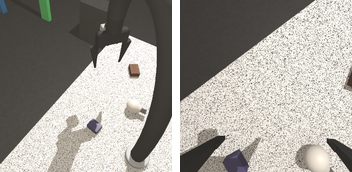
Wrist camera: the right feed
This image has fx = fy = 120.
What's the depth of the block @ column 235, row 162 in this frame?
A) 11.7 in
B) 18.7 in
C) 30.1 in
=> A
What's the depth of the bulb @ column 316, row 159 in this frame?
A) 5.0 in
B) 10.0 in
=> B
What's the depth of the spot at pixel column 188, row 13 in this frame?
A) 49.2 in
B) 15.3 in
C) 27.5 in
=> A
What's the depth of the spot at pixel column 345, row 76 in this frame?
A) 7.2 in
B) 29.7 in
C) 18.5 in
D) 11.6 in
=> D
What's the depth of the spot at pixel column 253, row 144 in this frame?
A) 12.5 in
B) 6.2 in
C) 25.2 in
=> A
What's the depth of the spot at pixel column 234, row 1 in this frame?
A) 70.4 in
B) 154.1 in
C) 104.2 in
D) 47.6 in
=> D
